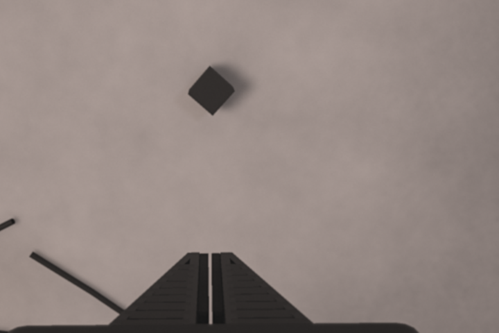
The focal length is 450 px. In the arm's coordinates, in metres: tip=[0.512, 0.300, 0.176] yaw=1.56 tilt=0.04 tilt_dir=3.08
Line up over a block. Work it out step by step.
Block: pixel (211, 91)
Going straight down, the gripper lands at: (207, 110)
Offset right in the image ≈ 0.003 m
Offset up in the image ≈ 0.019 m
Image right, in the arm's axes = (cos(yaw), sin(yaw)) = (cos(1.56), sin(1.56)) = (0.011, 1.000)
Image up, in the arm's axes = (-sin(yaw), cos(yaw)) = (-1.000, 0.011)
Move = offset right · image right + offset up · image up = 0.003 · (0.011, 1.000) + 0.019 · (-1.000, 0.011) = (-0.019, 0.003) m
New position = tip + move = (0.512, 0.300) + (-0.019, 0.003) = (0.493, 0.303) m
Distance to move = √((-0.019)² + 0.003²) = 0.019 m
Lined up before the move (within 0.02 m)? 0.019 < 0.02, so yes
